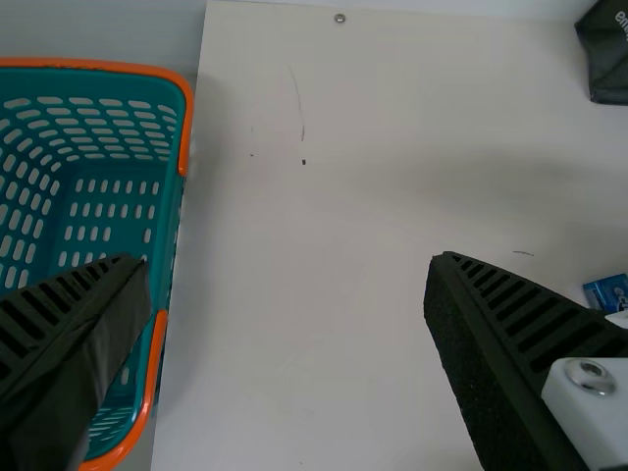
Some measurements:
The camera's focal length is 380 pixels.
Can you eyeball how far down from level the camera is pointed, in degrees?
~73 deg

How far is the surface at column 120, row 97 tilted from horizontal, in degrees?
~85 deg

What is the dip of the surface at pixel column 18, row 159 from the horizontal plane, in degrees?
~84 deg

